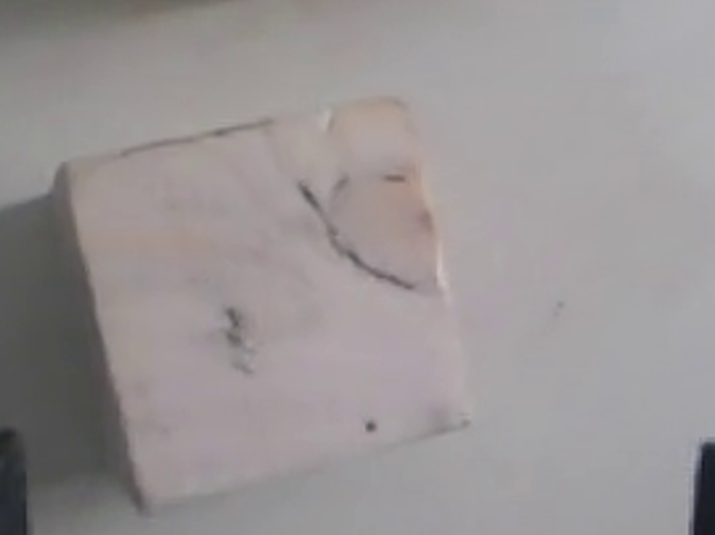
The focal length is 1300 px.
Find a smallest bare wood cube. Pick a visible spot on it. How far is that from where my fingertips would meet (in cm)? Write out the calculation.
Where the fingertips would meet: at (378, 534), depth ≈ 12.0 cm
Smallest bare wood cube: at (263, 260), depth ≈ 14.4 cm
Ahead = object depth - fingertip depth = 14.4 - 12.0 = 2.4 cm
Right of the fingertips ≈ -1.2 cm
Down from the fingertips ≈ -2.4 cm
Straight-line distance = √(ahead² + right² + down²) = √(2.4² + (-1.2)² + (-2.4)²) = 3.6 cm
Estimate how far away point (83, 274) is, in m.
0.144
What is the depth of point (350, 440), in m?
0.145
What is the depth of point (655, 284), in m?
0.200
